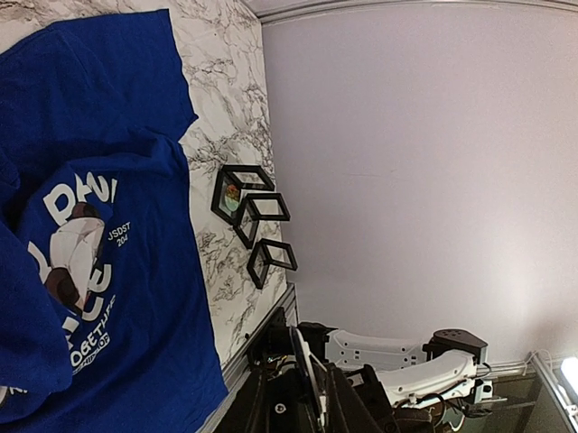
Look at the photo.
Question: Determine whether the point at (152, 342) or the point at (501, 124) is closer to the camera.
Answer: point at (152, 342)

Question: How far is the point at (502, 262) from me, looking through this camera in inches? Digits only.
Answer: 25.9

Question: what is distance of the point at (461, 230) to the camera
(in inches) Digits only.
Answer: 26.7

Question: From the camera's point of view, is the point at (353, 152) more than 10 in away?
Answer: Yes

